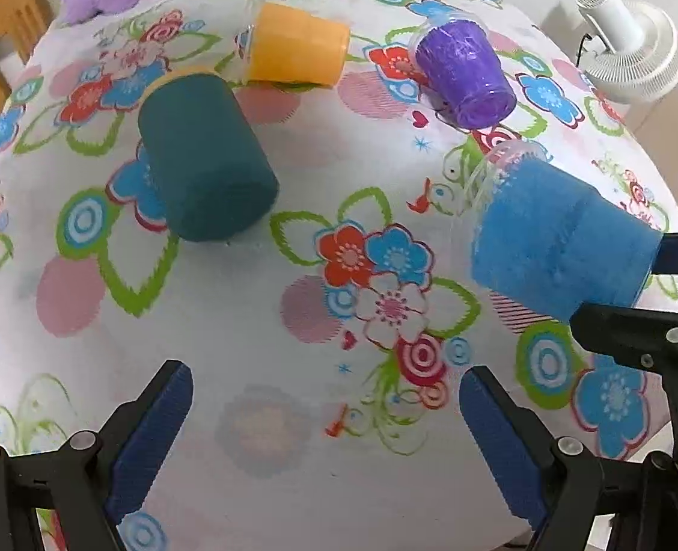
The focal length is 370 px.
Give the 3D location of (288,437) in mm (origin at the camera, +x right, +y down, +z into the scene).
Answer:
(-25, 81, 172)

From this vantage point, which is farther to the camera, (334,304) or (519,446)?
(334,304)

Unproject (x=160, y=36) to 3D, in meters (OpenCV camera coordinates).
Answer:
(-0.191, -0.258, 0.303)

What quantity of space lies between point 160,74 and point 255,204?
0.664 ft

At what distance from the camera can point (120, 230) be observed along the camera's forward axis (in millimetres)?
208

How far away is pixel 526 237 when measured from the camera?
12.7cm

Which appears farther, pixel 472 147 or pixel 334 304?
pixel 472 147

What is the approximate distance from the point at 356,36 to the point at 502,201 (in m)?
0.28

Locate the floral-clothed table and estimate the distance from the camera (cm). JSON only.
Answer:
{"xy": [223, 373], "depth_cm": 18.2}

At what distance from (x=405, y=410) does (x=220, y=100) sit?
204 millimetres

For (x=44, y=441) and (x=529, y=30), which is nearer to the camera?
(x=44, y=441)

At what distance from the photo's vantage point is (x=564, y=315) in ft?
0.41

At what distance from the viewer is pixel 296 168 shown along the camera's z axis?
0.24 meters

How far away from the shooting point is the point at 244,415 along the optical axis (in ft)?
0.57

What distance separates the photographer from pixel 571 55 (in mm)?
734

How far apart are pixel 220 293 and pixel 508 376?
0.565 ft

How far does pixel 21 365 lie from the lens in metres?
0.16

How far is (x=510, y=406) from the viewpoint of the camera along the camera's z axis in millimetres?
90
